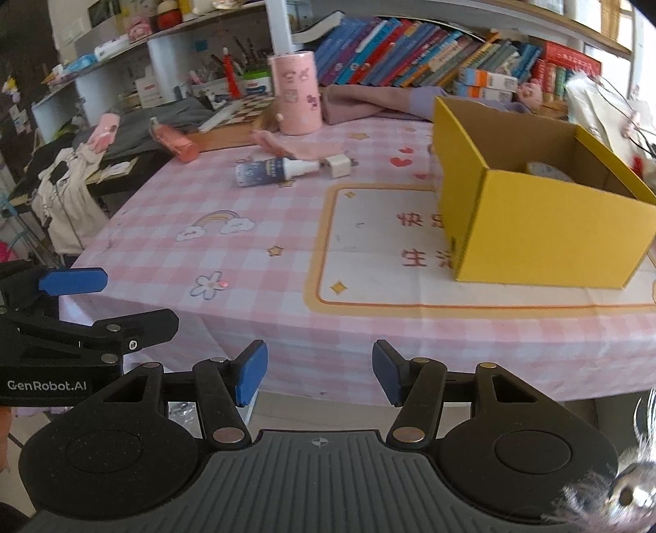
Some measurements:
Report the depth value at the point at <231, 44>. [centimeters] 76.2
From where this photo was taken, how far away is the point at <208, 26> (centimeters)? 73.4
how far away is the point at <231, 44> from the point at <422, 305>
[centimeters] 99.0
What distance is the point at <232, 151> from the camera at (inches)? 20.6
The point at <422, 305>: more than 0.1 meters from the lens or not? yes
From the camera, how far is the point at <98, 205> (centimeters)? 59.3
